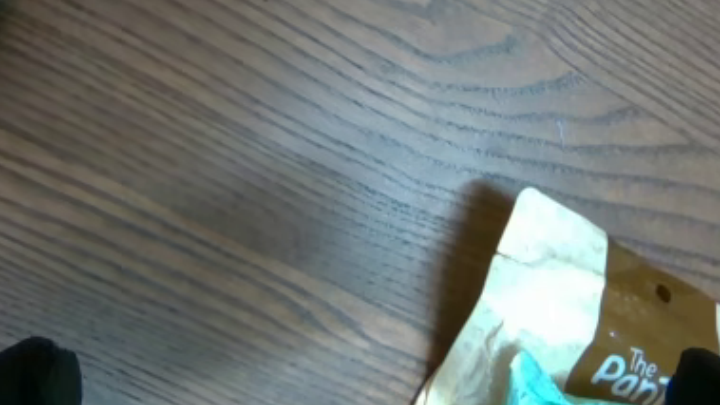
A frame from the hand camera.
Operator: i need the depth for the point at (701, 303)
Give it in centimetres. No need to be exact.
Robot: About 26 centimeters.
Operator: What's the distance from my viewpoint to the point at (705, 73) (centimetres)? No need to be exact.
Robot: Depth: 26 centimeters.
Operator: Estimate how far from the lens the point at (181, 158) is. Give it in centimetres. No need to be exact.
Robot: About 23 centimeters from the camera.
Operator: How much distance separates the camera from the point at (238, 37) (centimetres)? No need to be exact.
Robot: The point at (238, 37) sits about 23 centimeters away.
Operator: What distance separates the point at (498, 347) from the camera (centimetres)? No need to be exact.
Robot: Looks like 22 centimeters.
